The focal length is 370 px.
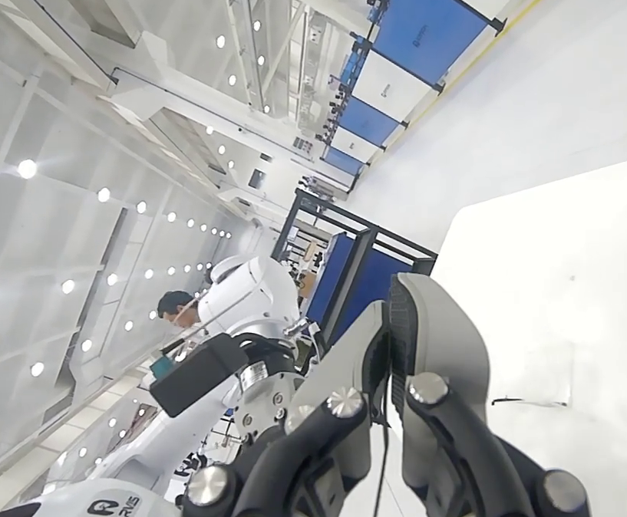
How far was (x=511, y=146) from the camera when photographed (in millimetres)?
2329

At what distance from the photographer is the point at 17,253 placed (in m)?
4.25

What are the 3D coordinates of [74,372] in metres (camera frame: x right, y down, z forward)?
(-3.597, 1.737, 5.959)

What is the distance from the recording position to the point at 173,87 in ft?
15.31

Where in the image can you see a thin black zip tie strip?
(384,465)

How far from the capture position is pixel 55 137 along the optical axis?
4.24m

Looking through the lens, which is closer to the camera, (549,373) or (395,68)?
(549,373)

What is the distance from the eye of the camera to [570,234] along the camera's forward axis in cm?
50.5

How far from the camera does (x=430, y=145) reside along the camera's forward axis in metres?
4.17

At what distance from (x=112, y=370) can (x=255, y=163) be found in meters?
4.15

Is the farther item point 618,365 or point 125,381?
point 125,381

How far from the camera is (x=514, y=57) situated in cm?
295.5

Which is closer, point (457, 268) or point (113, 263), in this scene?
point (457, 268)

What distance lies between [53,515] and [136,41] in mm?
4873

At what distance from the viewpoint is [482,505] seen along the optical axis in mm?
55

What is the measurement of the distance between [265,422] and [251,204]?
6.41 m

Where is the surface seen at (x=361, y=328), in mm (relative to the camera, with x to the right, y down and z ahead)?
(16, 21, 110)

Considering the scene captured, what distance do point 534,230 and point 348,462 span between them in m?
0.66

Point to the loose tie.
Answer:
(529,402)
